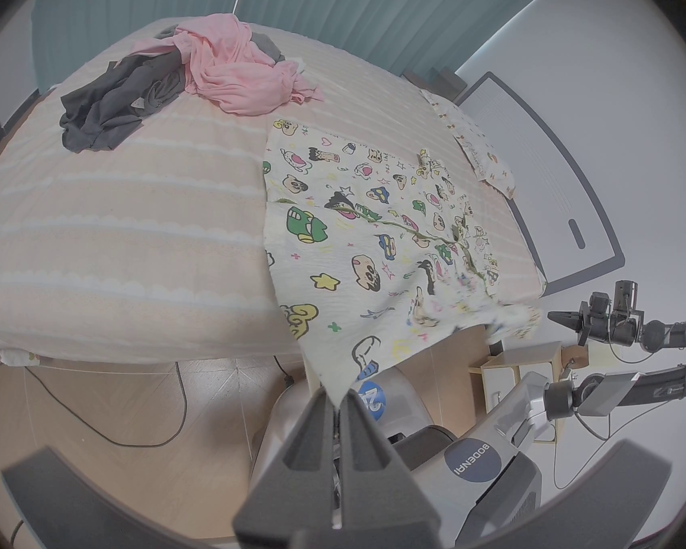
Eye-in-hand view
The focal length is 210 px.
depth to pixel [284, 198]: 0.275 m
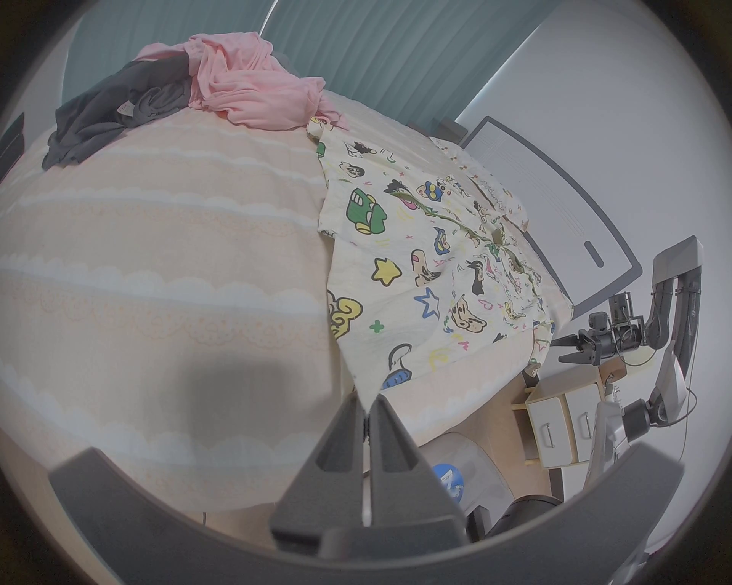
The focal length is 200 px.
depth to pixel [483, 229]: 0.387 m
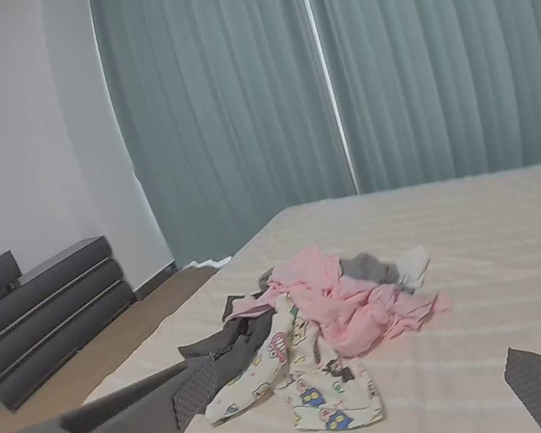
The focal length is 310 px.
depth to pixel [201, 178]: 2.201 m
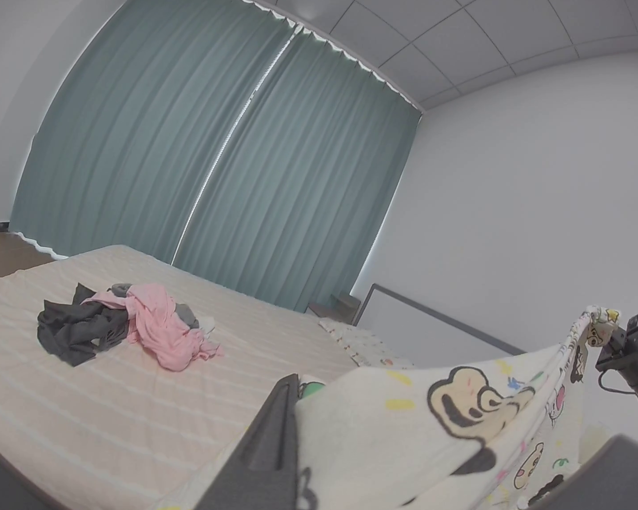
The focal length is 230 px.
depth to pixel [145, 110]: 1.338 m
